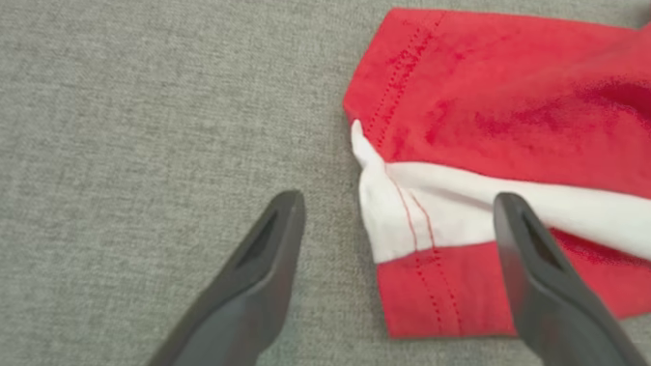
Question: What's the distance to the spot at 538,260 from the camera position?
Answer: 80 millimeters

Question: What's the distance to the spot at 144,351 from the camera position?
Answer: 116 millimeters

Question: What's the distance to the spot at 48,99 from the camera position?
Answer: 144 millimeters

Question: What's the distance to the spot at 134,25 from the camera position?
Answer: 162 millimeters

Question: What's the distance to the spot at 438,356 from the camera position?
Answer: 122 millimeters

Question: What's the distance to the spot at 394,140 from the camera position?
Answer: 145 millimeters

